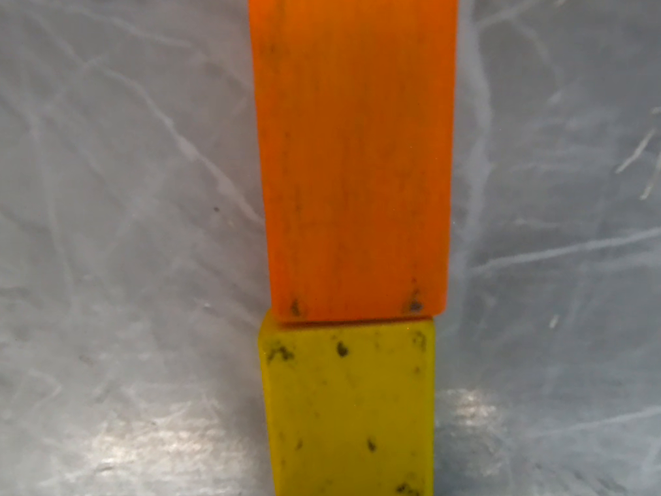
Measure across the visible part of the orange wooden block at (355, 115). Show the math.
Physical size ≈ 2.8 cm
Opposite edges: (257, 115), (452, 115)
Size in the image = 452 − 257 = 195 px
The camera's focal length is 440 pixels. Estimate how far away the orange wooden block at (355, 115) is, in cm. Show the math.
Distance = focal length × physical size / size in the image = 440 × 2.8 / 195 = 6.3 cm
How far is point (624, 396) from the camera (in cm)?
9.7
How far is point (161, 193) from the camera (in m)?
0.078
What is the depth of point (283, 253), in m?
0.068
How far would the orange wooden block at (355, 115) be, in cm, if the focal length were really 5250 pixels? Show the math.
Distance = focal length × physical size / size in the image = 5250 × 2.8 / 195 = 75.4 cm
